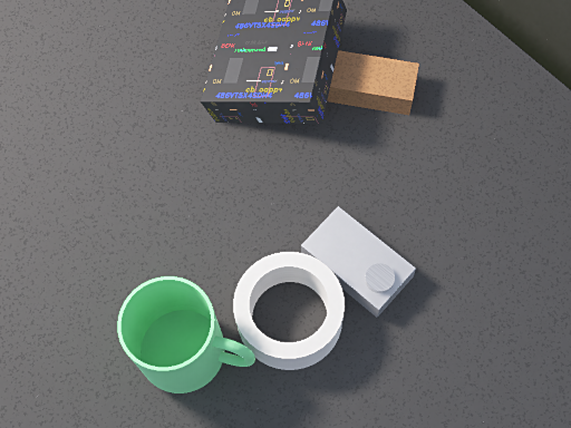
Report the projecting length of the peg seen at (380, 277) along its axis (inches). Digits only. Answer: 0.3
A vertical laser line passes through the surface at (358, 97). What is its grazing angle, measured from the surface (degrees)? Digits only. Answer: 1
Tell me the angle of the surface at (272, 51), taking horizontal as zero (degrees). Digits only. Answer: 18
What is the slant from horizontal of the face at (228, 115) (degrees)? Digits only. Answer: 90
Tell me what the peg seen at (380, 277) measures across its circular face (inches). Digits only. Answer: 1.1
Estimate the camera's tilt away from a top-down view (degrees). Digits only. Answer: 23
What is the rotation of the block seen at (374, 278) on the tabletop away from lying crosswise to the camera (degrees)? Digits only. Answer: 42
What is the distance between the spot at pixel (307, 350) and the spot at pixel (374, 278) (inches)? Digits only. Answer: 4.0
